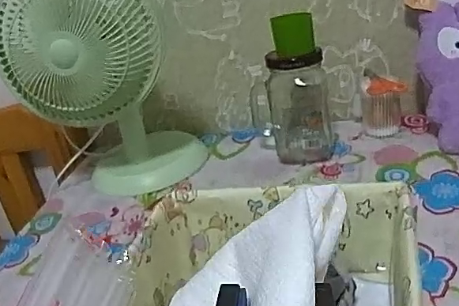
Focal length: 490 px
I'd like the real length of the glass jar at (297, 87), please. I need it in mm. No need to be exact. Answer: 139
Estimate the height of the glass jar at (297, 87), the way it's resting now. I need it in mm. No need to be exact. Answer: 135
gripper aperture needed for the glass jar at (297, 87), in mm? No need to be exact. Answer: 73
